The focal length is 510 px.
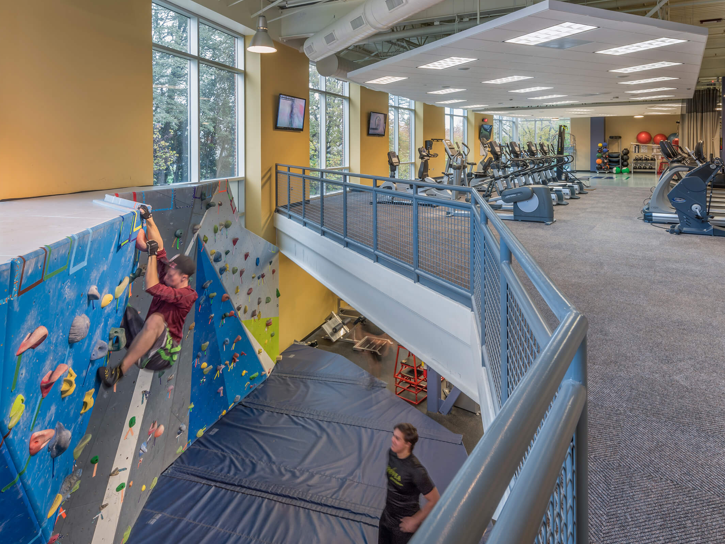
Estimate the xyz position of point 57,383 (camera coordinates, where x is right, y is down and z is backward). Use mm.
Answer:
(-1802, 661, -3033)

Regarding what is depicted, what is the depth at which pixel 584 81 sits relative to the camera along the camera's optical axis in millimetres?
9848

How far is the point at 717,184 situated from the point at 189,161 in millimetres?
13512

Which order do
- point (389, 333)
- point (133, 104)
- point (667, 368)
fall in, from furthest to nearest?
point (133, 104), point (389, 333), point (667, 368)

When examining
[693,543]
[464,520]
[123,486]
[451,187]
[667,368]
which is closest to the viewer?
[464,520]

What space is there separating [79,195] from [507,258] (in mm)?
5034

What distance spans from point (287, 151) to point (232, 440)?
5.58 meters

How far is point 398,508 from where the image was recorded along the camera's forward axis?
4176 mm

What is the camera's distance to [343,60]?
10.3 metres

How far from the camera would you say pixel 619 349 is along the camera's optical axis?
2.92m

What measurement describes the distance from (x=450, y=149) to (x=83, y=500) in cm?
837

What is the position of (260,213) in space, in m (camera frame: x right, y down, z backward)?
(-1.86, -1.08, -9.30)

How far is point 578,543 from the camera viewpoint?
0.89 m

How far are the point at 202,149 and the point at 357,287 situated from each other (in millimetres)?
3980

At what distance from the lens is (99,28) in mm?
5791

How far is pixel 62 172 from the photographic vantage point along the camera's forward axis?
5.45m

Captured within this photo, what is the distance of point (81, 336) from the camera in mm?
3258

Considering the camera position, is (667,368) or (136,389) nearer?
(667,368)

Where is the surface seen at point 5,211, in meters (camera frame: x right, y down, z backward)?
(-2.70, -0.46, -3.87)

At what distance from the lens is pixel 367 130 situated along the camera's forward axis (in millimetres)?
12942

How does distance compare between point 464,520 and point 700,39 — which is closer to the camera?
point 464,520

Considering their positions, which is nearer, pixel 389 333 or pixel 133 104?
pixel 389 333

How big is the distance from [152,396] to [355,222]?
10.7ft
